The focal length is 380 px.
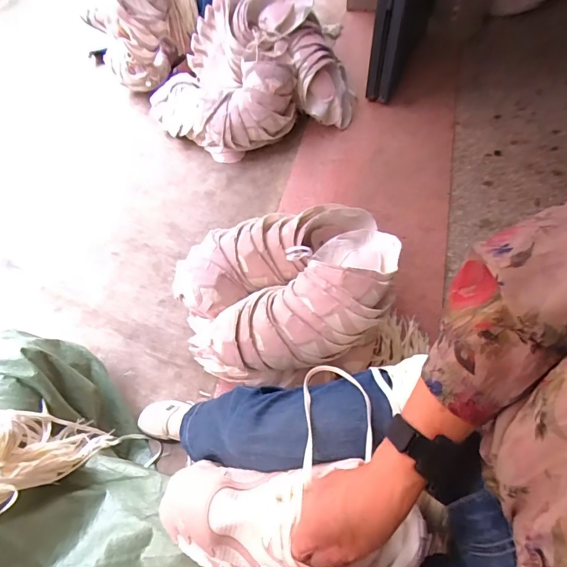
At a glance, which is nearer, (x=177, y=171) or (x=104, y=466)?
(x=104, y=466)

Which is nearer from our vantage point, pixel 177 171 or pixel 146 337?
pixel 146 337

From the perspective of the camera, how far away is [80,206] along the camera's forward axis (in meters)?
1.365

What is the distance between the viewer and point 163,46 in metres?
1.663

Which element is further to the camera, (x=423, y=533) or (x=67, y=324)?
(x=67, y=324)

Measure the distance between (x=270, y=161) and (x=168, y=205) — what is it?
15.40 inches

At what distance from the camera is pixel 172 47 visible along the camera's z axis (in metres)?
1.653

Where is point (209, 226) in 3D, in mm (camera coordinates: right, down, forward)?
(-229, -178, 1194)

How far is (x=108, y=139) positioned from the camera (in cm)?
165.1

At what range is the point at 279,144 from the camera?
1.361 meters

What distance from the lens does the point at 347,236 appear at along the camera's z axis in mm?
868

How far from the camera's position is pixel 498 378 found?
0.950ft

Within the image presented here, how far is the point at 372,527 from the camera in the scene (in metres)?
0.303

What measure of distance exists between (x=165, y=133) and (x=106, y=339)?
0.844m

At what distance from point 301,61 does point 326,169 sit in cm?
36.4

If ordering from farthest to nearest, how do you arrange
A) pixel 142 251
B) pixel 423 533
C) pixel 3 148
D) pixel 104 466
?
pixel 3 148, pixel 142 251, pixel 104 466, pixel 423 533

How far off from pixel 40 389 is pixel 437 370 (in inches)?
28.65

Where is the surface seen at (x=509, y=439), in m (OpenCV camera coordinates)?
(0.159, 0.109, 0.267)

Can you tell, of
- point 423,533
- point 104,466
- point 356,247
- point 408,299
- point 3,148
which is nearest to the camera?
point 423,533

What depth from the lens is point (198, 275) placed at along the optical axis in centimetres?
74.8

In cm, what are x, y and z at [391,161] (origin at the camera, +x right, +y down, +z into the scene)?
(35.9, -40.4, 127.4)

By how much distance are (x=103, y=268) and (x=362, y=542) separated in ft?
3.604

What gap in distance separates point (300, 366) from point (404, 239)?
560mm
